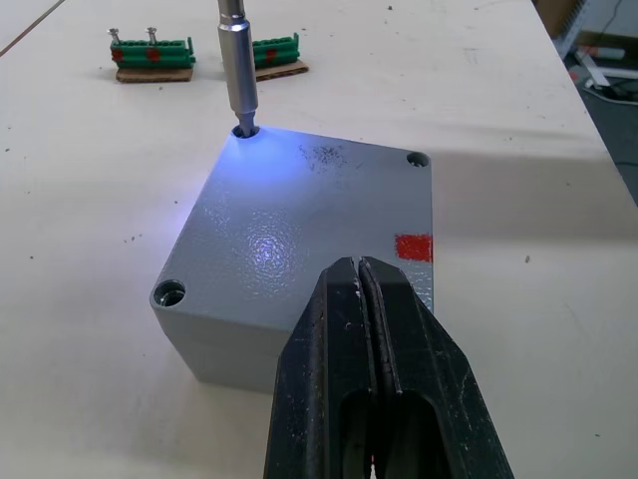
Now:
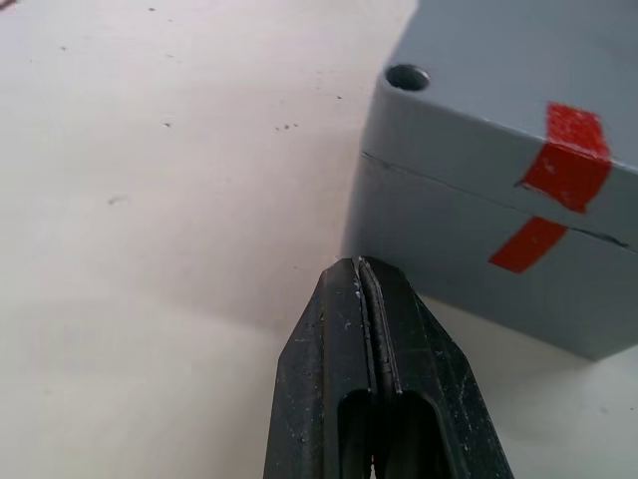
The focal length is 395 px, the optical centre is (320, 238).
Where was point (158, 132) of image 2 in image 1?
[24, 267]
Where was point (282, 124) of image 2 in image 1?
[129, 238]
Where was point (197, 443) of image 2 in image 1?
out of view
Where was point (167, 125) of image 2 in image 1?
[32, 258]
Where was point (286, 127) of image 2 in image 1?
[133, 239]
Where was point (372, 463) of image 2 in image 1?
on the gripper
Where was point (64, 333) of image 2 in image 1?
out of view
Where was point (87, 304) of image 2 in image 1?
out of view
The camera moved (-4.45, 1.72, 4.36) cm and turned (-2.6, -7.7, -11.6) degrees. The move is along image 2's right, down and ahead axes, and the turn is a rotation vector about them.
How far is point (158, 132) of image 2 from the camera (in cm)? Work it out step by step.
In image 1: (24, 267)
Lens distortion: small
With the camera's turn undone = (24, 267) rotated by (2.6, 7.7, 11.6) degrees = (101, 197)
Shift in y = 197 - 132 = 65 px
Pixels from centre = 197 - 238 = -41 px
Depth = (focal length * move down - pixels from centre * move ahead) / shift = (395 * 1.72 - (-41) * 4.36) / 65 = (679.4 - (-178.76)) / 65 = 858.16 / 65 = 13.2 cm
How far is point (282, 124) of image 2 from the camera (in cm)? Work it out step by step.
In image 1: (129, 238)
Lens distortion: small
With the camera's turn undone = (129, 238) rotated by (2.6, 7.7, 11.6) degrees = (195, 189)
Shift in x = 195 - 282 = -87 px
Pixels from centre = 195 - 320 = -125 px
Depth = (focal length * move right - pixels from centre * move ahead) / shift = (395 * (-4.45) - (-125) * 4.36) / (-87) = (-1757.75 - (-545)) / (-87) = -1212.75 / (-87) = 13.9 cm
